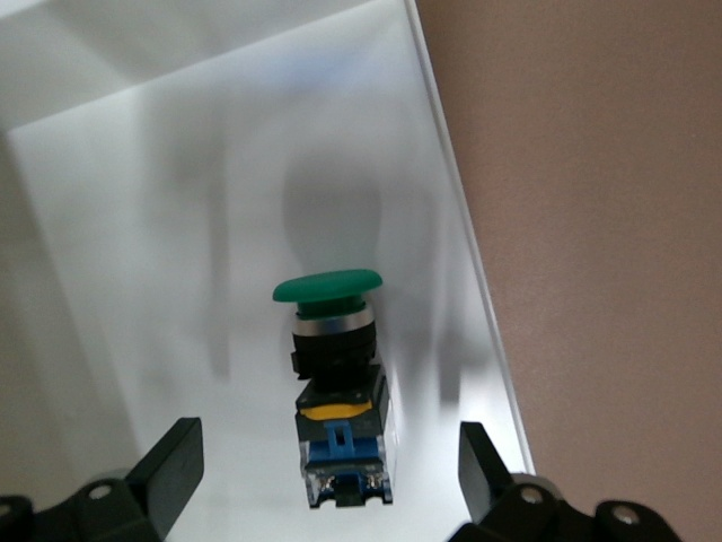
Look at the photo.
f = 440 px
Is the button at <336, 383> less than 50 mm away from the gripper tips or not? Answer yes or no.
yes

